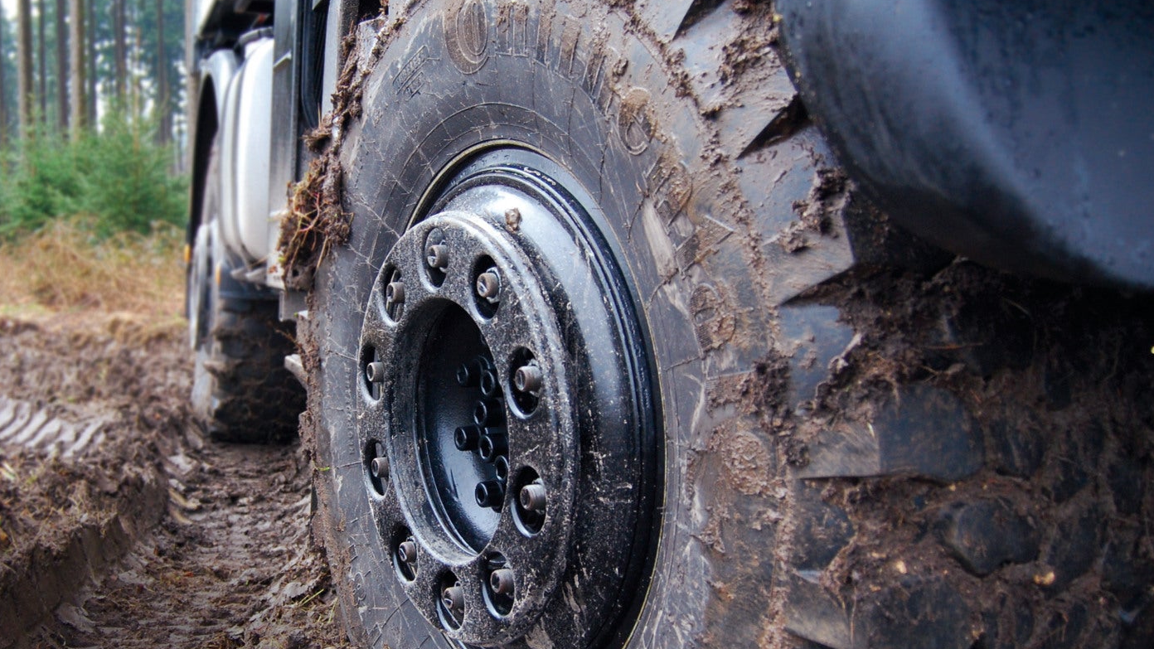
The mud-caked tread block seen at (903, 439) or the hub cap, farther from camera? The hub cap.
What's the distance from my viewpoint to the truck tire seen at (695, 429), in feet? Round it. Around 4 ft.
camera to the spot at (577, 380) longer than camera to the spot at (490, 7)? No.
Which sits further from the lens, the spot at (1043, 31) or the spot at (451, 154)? The spot at (451, 154).
